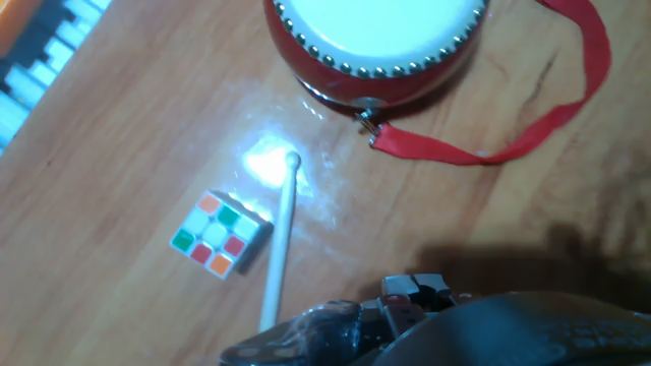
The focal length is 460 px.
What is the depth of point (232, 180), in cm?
46.0
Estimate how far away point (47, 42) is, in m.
0.46
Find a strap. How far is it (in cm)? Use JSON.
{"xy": [403, 143], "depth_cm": 45.0}
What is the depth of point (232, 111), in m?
0.46
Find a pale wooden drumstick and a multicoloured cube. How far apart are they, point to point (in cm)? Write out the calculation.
Pale wooden drumstick: pixel (292, 159), depth ≈ 45.2 cm
Multicoloured cube: pixel (222, 233), depth ≈ 40.0 cm
Offset in the image plane ≈ 8.8 cm
Depth offset = 45.2 - 40.0 = 5.2 cm
Distance = √(offset in the image plane² + depth offset²) = √(8.8² + 5.2²) = 10.2 cm
